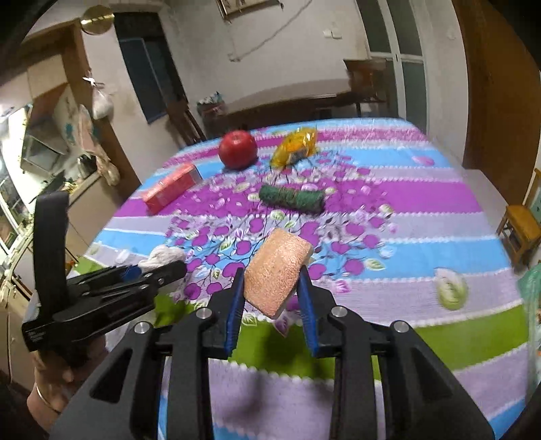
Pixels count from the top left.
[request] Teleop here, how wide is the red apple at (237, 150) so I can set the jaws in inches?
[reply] Around 3 inches.
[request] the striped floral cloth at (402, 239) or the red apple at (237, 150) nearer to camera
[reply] The striped floral cloth.
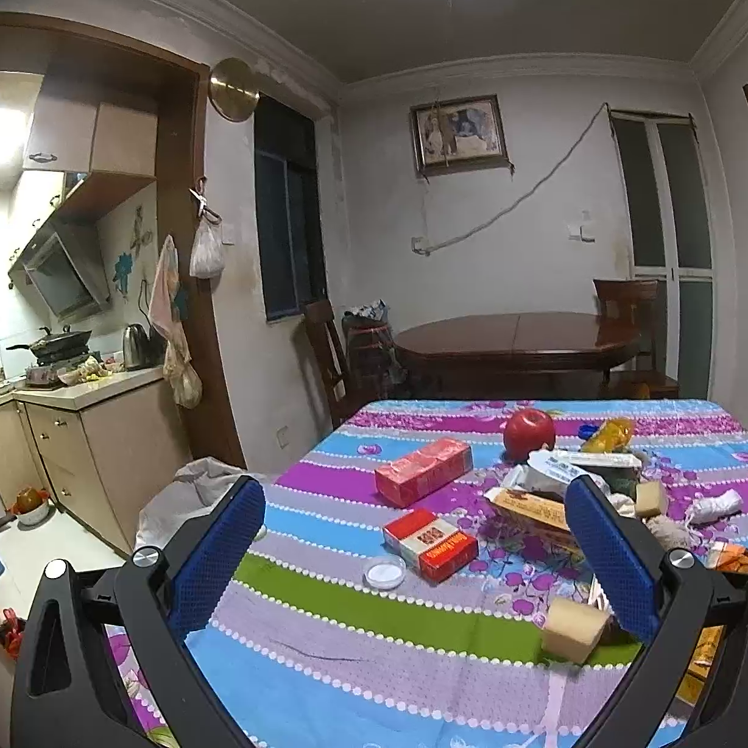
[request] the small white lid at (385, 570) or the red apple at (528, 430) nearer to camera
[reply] The small white lid.
